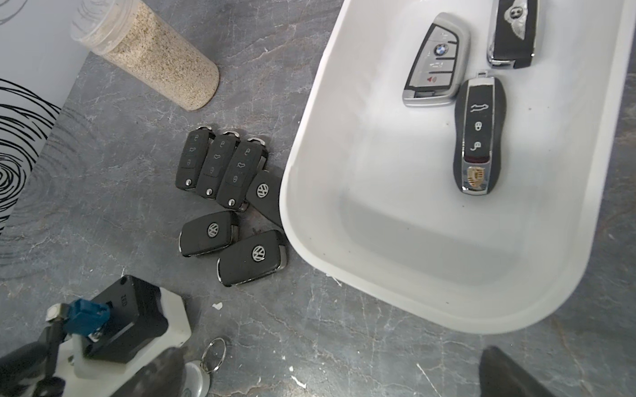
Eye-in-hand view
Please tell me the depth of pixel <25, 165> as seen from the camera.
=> about 57 centimeters
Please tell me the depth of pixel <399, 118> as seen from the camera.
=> about 24 centimeters
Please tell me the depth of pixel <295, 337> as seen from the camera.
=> about 24 centimeters
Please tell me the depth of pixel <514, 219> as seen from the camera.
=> about 19 centimeters
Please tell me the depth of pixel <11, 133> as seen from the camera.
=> about 54 centimeters
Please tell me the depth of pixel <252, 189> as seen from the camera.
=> about 28 centimeters
